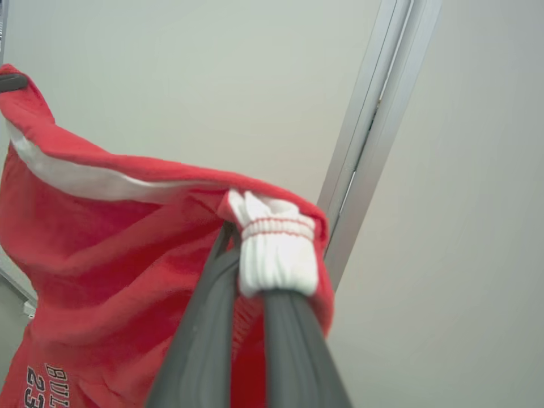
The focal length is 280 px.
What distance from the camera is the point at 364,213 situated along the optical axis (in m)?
0.415

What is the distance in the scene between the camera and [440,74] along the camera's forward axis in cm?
36.2

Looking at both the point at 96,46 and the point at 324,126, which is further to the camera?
the point at 96,46

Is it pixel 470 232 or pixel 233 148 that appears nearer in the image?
pixel 470 232

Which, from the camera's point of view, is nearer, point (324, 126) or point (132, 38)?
point (324, 126)

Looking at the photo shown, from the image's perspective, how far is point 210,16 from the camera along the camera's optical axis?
46.7cm

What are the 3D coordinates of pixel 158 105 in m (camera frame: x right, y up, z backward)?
(-0.224, 0.196, -0.533)

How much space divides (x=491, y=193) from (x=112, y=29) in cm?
73.6

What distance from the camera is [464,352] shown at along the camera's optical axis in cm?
38.9

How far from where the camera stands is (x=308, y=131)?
43.2 centimetres

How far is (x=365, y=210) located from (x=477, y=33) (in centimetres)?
25.6

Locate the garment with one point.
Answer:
(106, 250)

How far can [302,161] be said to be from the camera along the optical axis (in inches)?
17.39

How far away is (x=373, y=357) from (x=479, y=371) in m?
0.136

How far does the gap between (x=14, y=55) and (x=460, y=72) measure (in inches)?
41.79

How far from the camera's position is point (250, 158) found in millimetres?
473

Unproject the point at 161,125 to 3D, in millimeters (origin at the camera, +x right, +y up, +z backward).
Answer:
(-221, 158, -537)

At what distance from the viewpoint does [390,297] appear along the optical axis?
0.416 m
